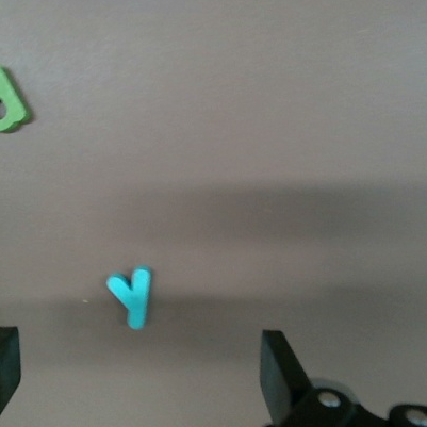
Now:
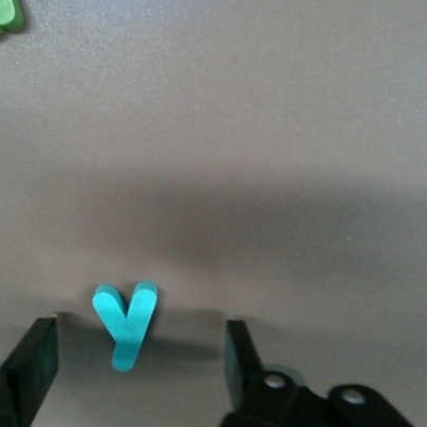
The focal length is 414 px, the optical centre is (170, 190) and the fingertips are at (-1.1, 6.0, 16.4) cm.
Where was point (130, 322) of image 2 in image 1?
[135, 294]
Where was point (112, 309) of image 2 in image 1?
[121, 288]
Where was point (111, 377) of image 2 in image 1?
[130, 333]
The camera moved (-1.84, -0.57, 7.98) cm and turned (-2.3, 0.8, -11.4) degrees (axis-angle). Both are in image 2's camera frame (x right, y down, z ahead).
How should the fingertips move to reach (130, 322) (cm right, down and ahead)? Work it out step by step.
In image 1: (135, 294)
Lens distortion: small
With the camera's turn undone = (135, 294) rotated by (2.3, -0.8, 11.4) degrees = (111, 267)
Parallax in y = 267 - 322 = -55 px
Pixels from centre = 267 - 190 = 77 px
Depth = (focal length * move down - pixels from centre * move ahead) / parallax = (414 * (-0.57) - 77 * 7.98) / (-55) = (-235.98 - 614.46) / (-55) = -850.44 / (-55) = 15.5 cm
Right of the camera = (x - centre x) * depth / focal length = (130 - 170) * 15.5 / 414 = -1.5 cm
Down from the camera = (y - centre y) * depth / focal length = (322 - 190) * 15.5 / 414 = 4.9 cm
From the fingertips = (right, down, depth) - fingertips = (-1.5, 4.9, 15.5) - (-1.1, 6.0, 16.4) = (-0.4, -1.1, -0.9) cm
Between the fingers? maybe
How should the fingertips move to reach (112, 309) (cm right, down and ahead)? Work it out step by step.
In image 1: (121, 288)
Lens distortion: small
With the camera's turn undone = (121, 288) rotated by (2.3, -0.8, 11.4) degrees = (99, 259)
Parallax in y = 259 - 309 = -50 px
Pixels from centre = 259 - 190 = 69 px
Depth = (focal length * move down - pixels from centre * move ahead) / parallax = (414 * (-0.57) - 69 * 7.98) / (-50) = (-235.98 - 550.62) / (-50) = -786.6 / (-50) = 15.7 cm
Right of the camera = (x - centre x) * depth / focal length = (112 - 170) * 15.7 / 414 = -2.2 cm
Down from the camera = (y - centre y) * depth / focal length = (309 - 190) * 15.7 / 414 = 4.5 cm
From the fingertips = (right, down, depth) - fingertips = (-2.2, 4.5, 15.7) - (-1.1, 6.0, 16.4) = (-1.1, -1.5, -0.7) cm
Between the fingers? maybe
